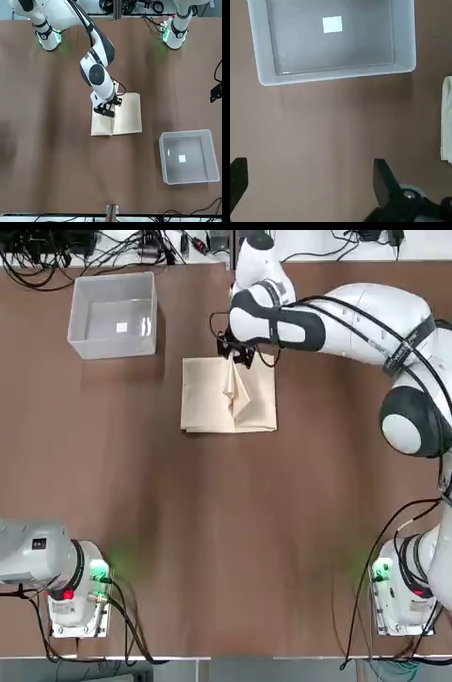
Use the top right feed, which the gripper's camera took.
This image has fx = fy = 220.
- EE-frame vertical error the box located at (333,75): 4.8 cm up
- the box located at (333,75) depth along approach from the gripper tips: 30.2 cm
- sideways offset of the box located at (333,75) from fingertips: 2.5 cm to the right
